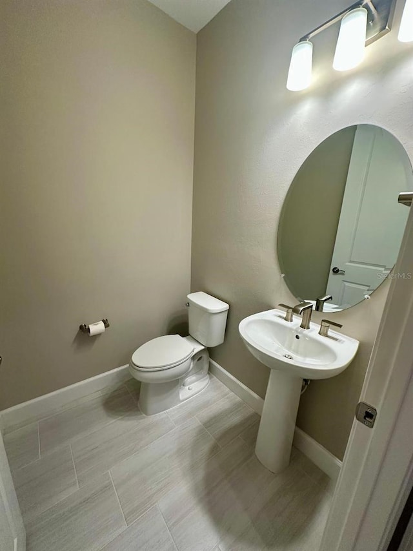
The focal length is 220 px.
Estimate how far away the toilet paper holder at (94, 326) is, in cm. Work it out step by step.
Opposite edges: (79, 330), (109, 323)
True size ≈ 22.1 cm
Size in pixels = √((109 - 79)² + (330 - 323)²) = 31 px
Distance from the camera = focal length · true size / size in pixels = 220 · 22.1 / 31 = 156.8 cm
